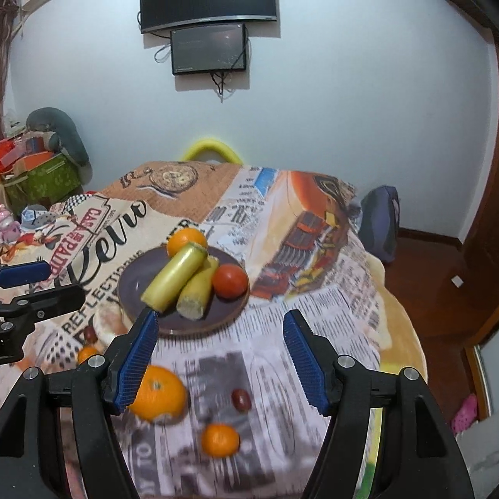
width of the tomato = 5.0 centimetres.
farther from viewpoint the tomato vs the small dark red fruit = The tomato.
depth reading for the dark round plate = 34.3 centimetres.
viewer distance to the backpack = 112.3 centimetres.
